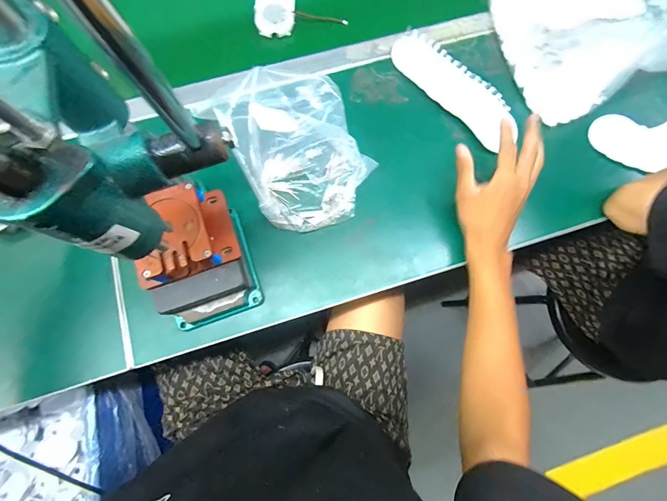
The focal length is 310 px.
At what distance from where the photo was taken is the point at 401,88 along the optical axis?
1.570 ft

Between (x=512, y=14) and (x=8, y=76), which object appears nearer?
(x=8, y=76)

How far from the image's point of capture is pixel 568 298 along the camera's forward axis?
663 millimetres

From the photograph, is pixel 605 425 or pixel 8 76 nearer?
pixel 8 76

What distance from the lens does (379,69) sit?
0.487 m

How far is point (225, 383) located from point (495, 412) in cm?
42.3

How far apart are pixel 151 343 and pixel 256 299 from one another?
145 mm

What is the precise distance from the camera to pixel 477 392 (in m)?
0.366

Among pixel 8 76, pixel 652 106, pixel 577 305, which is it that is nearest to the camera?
pixel 8 76

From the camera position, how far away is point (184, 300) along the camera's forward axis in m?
0.349

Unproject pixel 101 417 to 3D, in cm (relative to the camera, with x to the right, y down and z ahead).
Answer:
(-40.2, 28.9, 53.7)

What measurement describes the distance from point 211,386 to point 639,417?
1.060 metres

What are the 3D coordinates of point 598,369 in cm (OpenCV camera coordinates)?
(59.9, 26.8, 70.2)

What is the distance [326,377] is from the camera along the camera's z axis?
54.3 centimetres

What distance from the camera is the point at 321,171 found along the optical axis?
44.8 cm

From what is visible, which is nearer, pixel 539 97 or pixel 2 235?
pixel 2 235

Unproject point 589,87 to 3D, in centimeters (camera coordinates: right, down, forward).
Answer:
(37.6, -23.8, 45.5)

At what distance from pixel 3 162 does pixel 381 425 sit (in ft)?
1.747

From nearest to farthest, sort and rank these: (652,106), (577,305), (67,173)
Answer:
(67,173) → (652,106) → (577,305)

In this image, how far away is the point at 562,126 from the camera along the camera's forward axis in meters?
0.473

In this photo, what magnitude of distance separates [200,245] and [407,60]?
1.349 ft

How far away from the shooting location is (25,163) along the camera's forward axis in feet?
0.480

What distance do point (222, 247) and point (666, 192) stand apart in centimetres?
53.4
